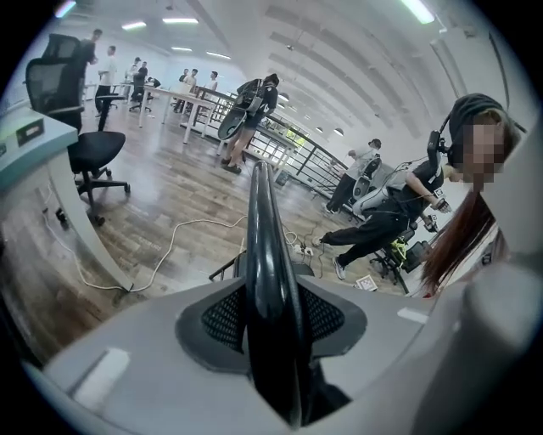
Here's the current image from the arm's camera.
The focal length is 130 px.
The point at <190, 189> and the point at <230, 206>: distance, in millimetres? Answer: 463 millimetres
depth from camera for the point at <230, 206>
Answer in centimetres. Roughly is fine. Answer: 130 centimetres
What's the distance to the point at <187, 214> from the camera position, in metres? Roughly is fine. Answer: 0.96 metres
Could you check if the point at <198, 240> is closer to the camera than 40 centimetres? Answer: no
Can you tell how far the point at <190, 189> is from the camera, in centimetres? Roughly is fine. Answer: 118 centimetres
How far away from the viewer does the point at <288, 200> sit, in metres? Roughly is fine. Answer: 2.10 metres
